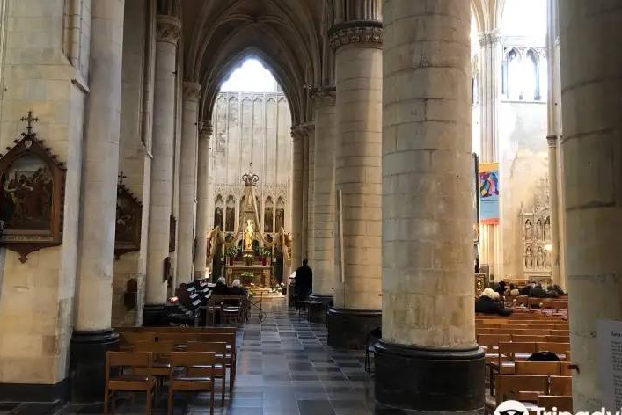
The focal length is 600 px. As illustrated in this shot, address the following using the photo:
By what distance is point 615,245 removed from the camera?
3779 mm

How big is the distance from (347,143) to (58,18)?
7.21m

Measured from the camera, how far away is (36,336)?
7.70 meters

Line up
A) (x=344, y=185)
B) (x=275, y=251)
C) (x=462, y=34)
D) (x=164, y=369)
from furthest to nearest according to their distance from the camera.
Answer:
1. (x=275, y=251)
2. (x=344, y=185)
3. (x=462, y=34)
4. (x=164, y=369)

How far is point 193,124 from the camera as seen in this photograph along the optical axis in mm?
24357

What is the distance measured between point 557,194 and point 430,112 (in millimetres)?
16749

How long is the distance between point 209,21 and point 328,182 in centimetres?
1042

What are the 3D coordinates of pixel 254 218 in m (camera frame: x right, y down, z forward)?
(-3.71, 0.72, 39.48)

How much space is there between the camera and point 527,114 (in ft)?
91.8

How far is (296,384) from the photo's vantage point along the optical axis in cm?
935

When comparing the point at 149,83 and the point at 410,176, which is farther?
the point at 149,83

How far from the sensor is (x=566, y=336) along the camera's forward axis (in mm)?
9110

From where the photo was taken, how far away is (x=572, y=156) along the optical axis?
13.6 ft

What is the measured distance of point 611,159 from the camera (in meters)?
3.85

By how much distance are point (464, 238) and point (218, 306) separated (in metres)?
10.8

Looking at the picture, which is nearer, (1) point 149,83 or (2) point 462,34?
(2) point 462,34

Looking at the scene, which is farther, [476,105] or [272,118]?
[272,118]

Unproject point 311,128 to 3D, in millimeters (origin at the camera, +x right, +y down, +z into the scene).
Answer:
(37, -3785, 28789)

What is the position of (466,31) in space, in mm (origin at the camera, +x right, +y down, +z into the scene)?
(2208, -2505, 8534)

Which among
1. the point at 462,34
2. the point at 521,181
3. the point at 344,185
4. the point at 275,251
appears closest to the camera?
the point at 462,34

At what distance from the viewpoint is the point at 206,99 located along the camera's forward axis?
30779mm

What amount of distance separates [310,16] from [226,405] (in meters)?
19.3

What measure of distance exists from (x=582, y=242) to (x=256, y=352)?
371 inches
